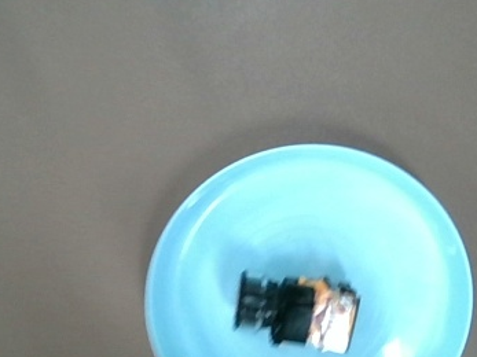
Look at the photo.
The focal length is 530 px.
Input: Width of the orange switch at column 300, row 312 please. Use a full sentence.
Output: In reality, the orange switch at column 300, row 312 is 0.037 m wide.
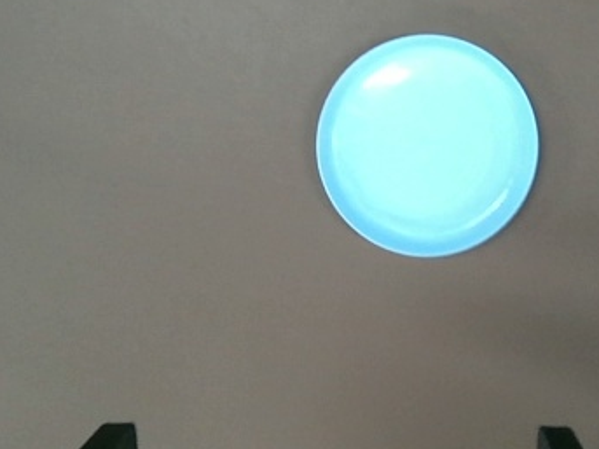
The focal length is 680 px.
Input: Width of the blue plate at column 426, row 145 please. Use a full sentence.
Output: In reality, the blue plate at column 426, row 145 is 0.189 m wide.
